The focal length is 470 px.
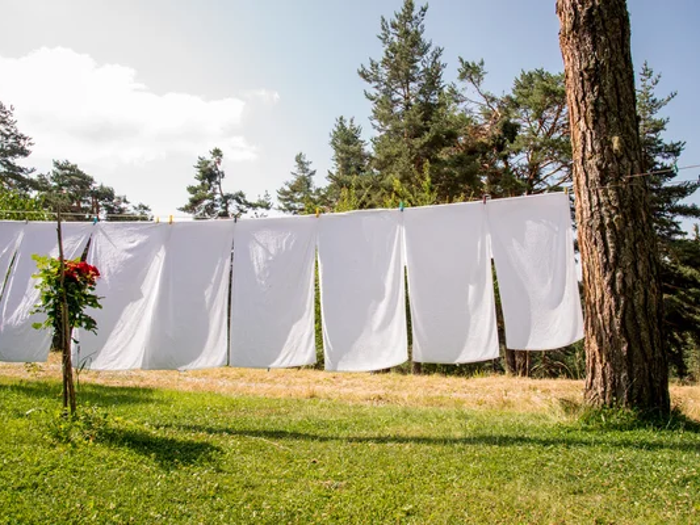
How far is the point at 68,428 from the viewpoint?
3.71m

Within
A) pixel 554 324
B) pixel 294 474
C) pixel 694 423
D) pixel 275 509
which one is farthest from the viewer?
pixel 554 324

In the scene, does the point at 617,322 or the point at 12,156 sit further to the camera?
the point at 12,156

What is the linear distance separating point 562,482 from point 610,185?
2.68 meters

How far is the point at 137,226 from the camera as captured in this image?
5871 mm

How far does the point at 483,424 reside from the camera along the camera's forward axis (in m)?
4.45

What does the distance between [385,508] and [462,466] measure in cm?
86

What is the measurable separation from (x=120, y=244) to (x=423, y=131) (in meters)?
12.8

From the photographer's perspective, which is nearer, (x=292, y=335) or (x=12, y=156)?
(x=292, y=335)

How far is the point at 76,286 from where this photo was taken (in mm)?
4193

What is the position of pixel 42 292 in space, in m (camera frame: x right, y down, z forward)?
(-2.72, 0.26, 4.18)

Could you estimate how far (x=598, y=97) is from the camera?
4348 mm

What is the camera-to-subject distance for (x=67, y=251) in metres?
6.01

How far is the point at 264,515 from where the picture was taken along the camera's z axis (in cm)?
255

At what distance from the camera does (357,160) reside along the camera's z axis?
22481 mm

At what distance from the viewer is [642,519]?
95.8 inches

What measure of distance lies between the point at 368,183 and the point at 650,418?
15.0 meters

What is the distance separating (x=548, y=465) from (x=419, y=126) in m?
14.5

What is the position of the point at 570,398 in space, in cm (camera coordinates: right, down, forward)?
(221, 136, 467)

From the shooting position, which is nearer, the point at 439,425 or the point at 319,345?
the point at 439,425

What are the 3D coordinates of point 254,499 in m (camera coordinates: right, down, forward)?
(-0.56, 1.39, 2.76)

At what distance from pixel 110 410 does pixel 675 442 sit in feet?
17.5

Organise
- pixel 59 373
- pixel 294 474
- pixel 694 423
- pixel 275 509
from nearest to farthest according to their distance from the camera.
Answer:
1. pixel 275 509
2. pixel 294 474
3. pixel 694 423
4. pixel 59 373
